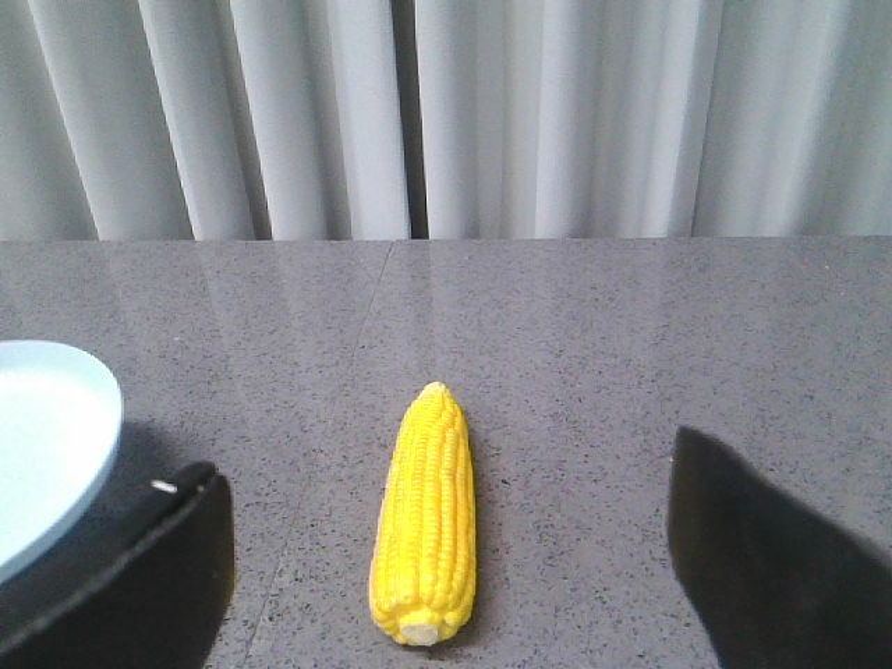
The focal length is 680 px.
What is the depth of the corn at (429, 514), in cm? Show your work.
Actual span: about 5.1 cm
Opposite edges: (381, 514), (477, 514)
Span in pixels = 477 - 381 = 96 px
Depth = focal length * actual span / span in pixels = 680 * 5.1 / 96 = 36.1 cm
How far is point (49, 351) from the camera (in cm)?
46.9
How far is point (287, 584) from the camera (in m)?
0.364
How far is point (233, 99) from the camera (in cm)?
70.7
